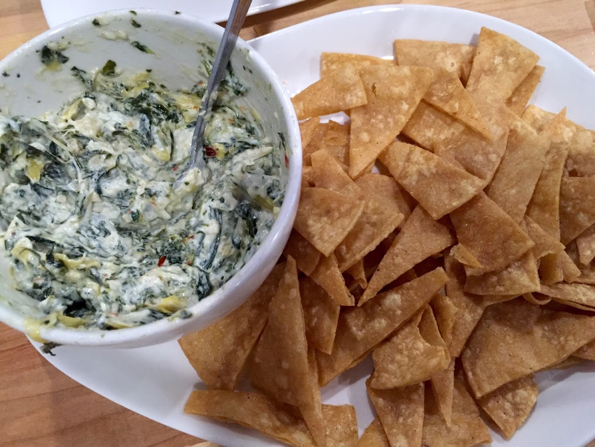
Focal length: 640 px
depth to the golden brown chip at <375, 323> - 281 millimeters
the golden brown chip at <375, 323> end-to-end length - 69 millimeters
distance between the golden brown chip at <375, 323> and the tortilla chip at <283, 346> - 42 millimeters
